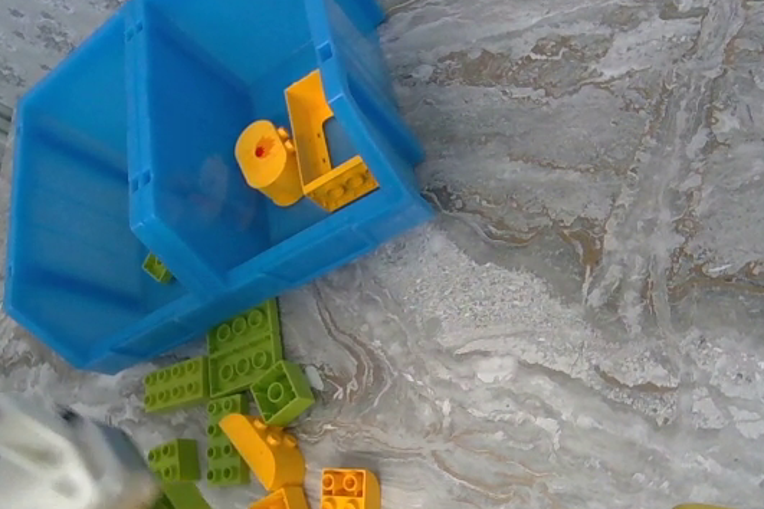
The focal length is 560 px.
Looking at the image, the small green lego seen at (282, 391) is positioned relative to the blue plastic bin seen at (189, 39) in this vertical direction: down.
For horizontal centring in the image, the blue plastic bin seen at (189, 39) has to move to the right.
